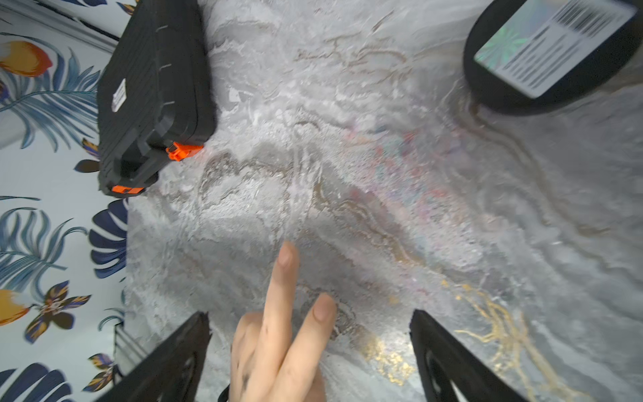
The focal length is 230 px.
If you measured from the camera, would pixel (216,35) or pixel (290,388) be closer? Pixel (290,388).
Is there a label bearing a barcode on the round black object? Yes, there is.
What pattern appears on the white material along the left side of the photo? It bears a pattern of blue leaves and orange and brown floral shapes.
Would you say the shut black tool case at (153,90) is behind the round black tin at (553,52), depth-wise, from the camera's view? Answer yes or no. Yes.
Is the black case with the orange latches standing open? No, it is closed.
